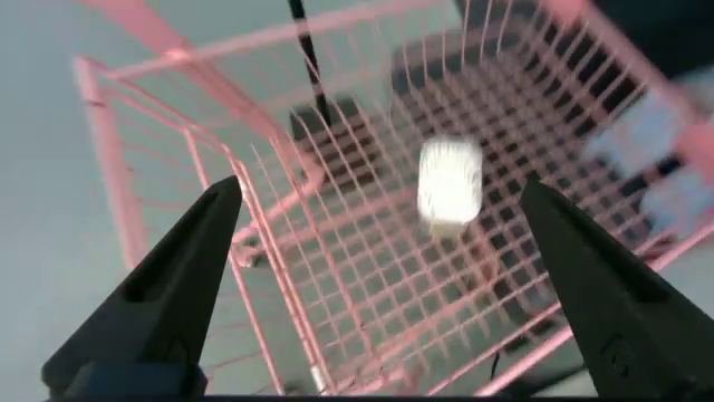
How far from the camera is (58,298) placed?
1009 mm

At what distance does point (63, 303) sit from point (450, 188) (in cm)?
113.6

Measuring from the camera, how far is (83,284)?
1022 mm

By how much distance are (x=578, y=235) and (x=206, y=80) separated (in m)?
0.382

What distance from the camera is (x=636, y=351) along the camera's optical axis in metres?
0.073

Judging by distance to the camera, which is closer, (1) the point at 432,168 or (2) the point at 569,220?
(2) the point at 569,220

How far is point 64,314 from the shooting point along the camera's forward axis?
3.261 feet

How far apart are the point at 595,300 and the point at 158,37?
378mm

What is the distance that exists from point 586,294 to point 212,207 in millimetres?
106

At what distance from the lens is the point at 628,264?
3.42 inches

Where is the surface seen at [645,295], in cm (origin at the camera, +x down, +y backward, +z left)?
(2.0, -8.1, -6.5)

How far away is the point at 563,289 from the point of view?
10.3 cm

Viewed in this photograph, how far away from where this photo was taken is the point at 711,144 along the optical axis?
0.312 metres

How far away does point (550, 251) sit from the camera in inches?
4.31

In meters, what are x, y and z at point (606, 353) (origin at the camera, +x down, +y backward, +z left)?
(0.034, -0.084, -0.058)

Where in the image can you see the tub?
(374, 251)
